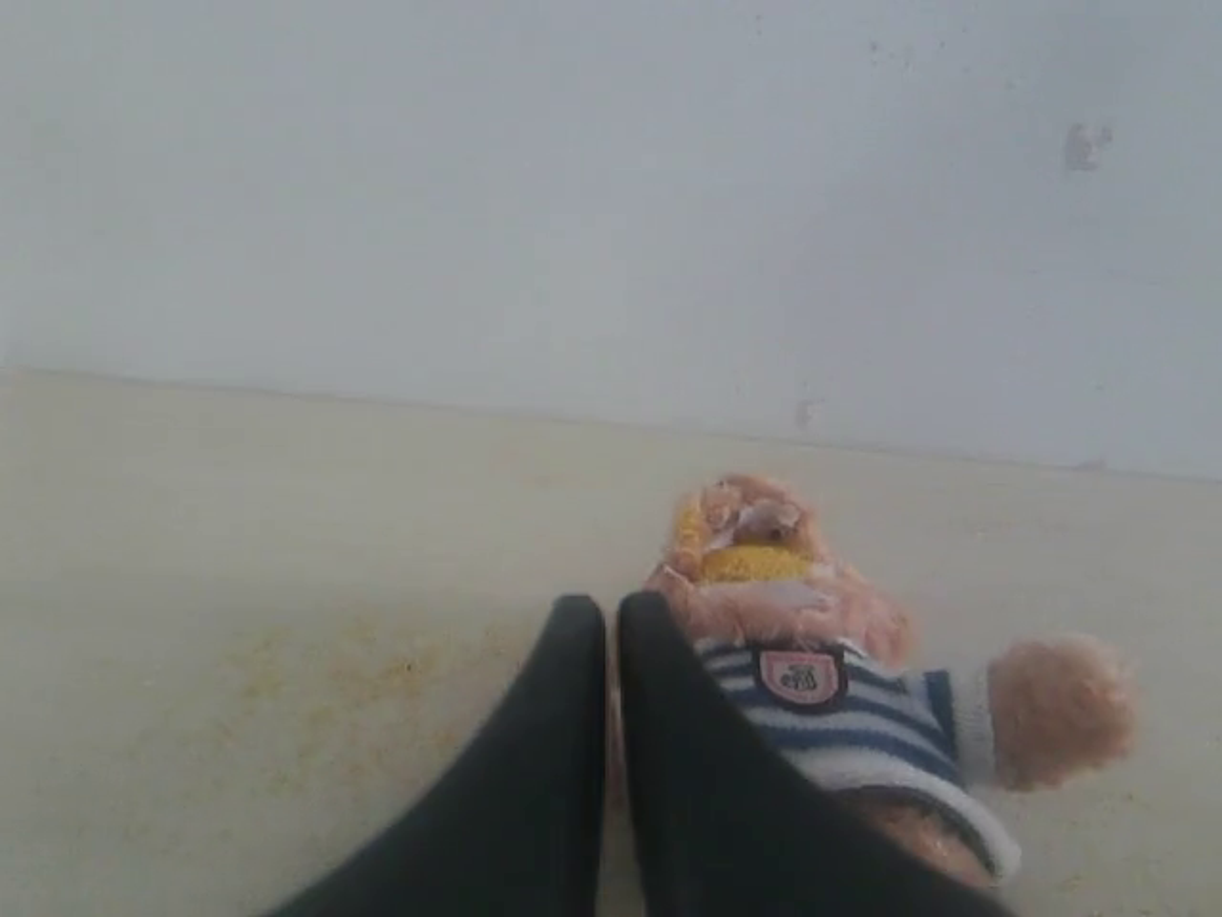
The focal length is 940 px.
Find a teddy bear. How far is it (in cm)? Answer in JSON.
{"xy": [821, 661], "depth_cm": 33.7}
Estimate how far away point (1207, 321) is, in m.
0.662
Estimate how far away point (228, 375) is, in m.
0.700
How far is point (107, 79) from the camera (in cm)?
61.1
